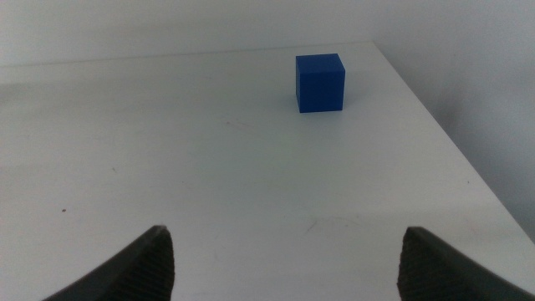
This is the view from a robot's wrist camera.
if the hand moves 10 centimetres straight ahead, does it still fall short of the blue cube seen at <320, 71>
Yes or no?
yes
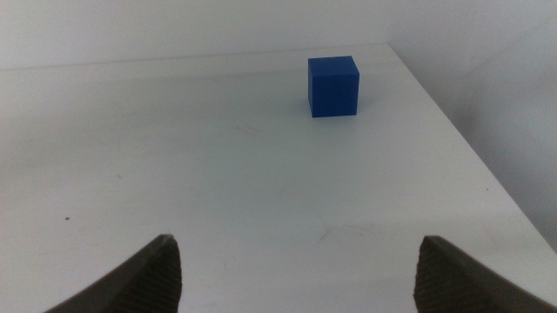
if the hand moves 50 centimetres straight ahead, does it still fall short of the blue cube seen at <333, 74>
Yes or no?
no
